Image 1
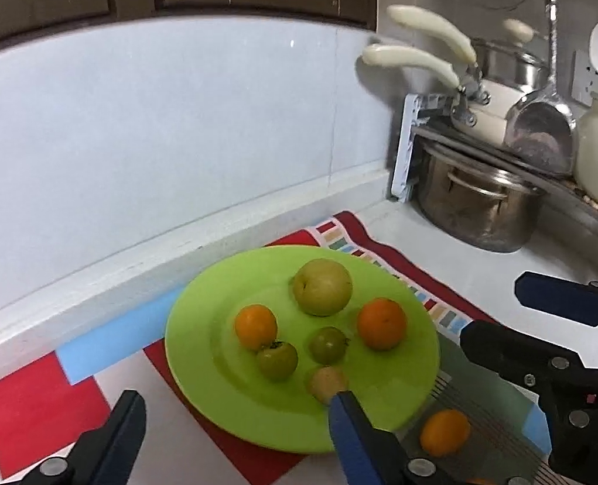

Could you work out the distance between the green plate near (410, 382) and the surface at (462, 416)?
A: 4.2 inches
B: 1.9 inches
B

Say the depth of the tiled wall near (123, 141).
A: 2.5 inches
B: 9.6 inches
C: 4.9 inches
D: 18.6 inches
B

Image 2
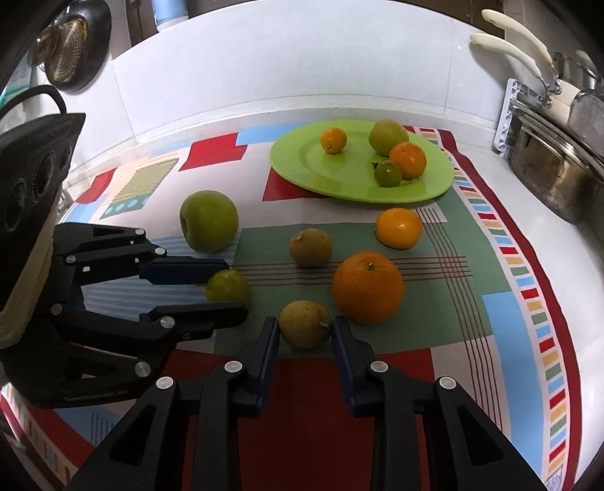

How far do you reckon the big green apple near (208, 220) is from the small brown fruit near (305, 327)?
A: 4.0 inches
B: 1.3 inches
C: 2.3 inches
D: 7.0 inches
A

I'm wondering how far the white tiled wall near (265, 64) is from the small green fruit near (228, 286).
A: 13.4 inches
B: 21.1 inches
A

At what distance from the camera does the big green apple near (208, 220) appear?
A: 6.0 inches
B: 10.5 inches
A

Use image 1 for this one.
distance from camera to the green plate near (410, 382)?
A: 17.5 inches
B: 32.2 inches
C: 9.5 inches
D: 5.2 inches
C

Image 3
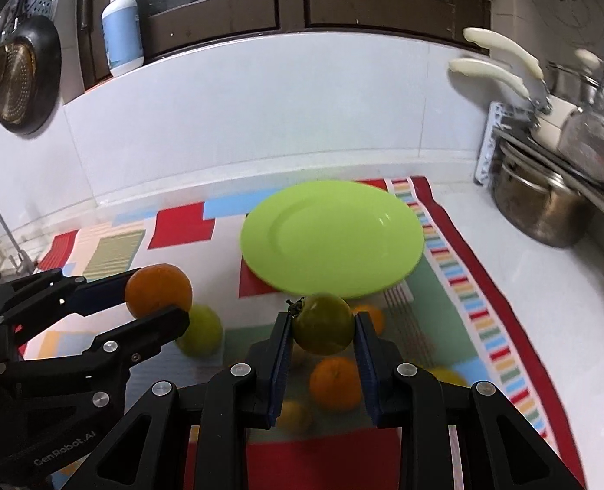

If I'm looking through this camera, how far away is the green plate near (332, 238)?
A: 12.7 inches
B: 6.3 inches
A

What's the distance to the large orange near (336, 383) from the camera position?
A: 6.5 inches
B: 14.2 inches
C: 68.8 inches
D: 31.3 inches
A

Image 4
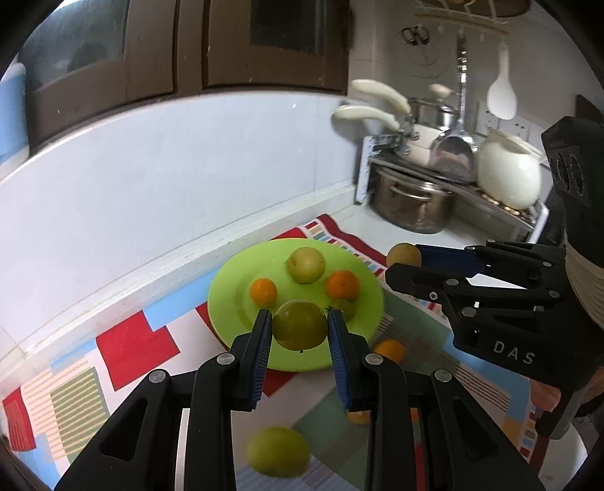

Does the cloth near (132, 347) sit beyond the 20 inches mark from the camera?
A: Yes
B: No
B

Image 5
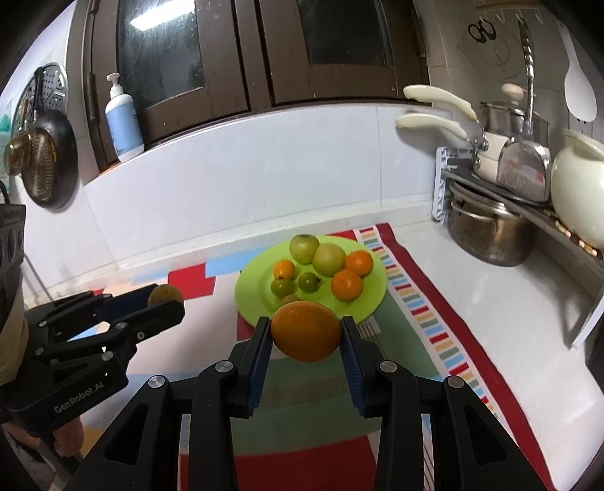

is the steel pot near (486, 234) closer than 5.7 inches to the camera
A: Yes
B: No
B

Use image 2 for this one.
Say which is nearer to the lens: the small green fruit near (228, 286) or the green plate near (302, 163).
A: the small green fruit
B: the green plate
A

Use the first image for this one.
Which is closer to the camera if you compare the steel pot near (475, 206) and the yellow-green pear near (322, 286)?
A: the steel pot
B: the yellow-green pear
B

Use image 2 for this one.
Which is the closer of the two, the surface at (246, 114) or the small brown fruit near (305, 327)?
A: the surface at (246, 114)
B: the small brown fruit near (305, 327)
B

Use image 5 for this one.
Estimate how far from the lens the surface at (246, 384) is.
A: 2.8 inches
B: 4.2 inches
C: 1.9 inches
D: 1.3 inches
A

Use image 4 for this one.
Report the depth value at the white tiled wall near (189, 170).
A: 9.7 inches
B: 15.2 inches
A

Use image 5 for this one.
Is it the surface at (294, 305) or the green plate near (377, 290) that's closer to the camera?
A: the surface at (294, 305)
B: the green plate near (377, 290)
A

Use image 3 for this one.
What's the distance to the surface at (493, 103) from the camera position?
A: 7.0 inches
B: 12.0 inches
B

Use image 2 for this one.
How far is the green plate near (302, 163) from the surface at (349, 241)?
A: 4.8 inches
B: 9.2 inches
A

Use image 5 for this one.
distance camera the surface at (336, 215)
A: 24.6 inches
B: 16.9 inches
B

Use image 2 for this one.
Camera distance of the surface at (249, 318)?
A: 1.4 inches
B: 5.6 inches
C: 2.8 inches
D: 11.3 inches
B

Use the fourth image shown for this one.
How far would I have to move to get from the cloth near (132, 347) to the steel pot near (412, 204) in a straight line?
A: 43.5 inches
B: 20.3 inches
B

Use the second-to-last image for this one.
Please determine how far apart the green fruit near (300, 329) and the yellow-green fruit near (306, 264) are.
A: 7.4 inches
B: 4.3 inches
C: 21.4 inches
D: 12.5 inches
A

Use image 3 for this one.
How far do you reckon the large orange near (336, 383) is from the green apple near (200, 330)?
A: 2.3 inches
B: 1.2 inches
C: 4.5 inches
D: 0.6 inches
C

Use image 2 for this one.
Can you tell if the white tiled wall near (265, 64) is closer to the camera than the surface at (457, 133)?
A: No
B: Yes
B

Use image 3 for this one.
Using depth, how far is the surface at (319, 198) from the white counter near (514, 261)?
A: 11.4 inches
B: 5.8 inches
A

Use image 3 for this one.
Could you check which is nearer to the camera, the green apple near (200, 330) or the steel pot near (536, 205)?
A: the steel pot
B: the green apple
B

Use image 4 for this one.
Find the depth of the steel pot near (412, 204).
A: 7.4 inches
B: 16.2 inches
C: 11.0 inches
B

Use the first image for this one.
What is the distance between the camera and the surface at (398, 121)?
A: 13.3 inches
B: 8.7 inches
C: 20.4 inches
C

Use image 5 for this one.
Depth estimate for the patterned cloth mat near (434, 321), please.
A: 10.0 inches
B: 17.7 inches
A

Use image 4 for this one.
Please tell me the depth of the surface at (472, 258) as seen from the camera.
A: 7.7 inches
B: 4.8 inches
B

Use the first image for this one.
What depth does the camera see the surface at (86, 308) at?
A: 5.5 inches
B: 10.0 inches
B

